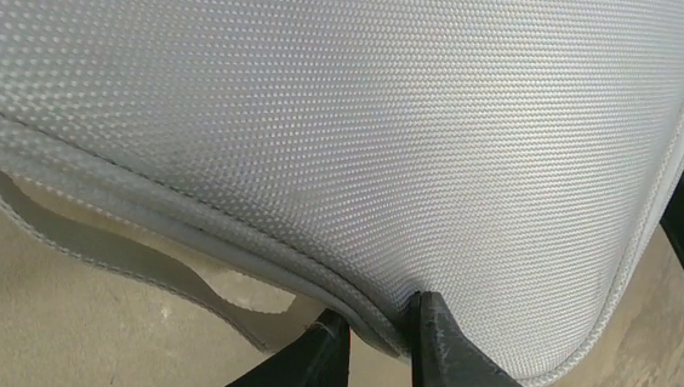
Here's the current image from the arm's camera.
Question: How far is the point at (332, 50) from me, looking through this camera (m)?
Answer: Looks like 0.119 meters.

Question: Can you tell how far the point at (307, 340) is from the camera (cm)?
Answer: About 10.9 centimeters.

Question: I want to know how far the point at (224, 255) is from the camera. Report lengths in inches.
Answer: I'd say 4.4 inches.

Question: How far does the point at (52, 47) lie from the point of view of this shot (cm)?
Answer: It's roughly 9.5 centimeters from the lens.

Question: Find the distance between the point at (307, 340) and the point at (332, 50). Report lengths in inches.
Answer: My estimate is 2.5 inches.

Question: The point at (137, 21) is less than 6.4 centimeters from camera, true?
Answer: nope

